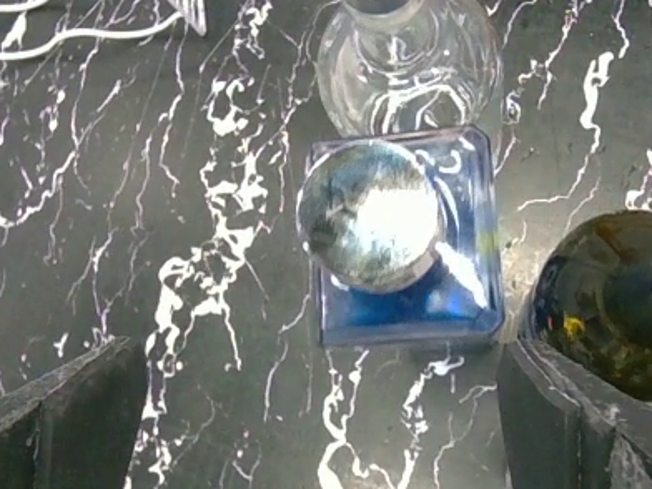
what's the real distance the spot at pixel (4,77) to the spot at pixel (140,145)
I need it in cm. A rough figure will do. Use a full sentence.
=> A string stretched from the spot at pixel (4,77) to the spot at pixel (140,145) would measure 13 cm.
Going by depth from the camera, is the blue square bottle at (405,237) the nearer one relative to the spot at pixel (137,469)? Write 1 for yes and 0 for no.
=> 1
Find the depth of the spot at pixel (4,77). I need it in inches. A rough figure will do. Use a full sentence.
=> The spot at pixel (4,77) lies at roughly 22 in from the camera.
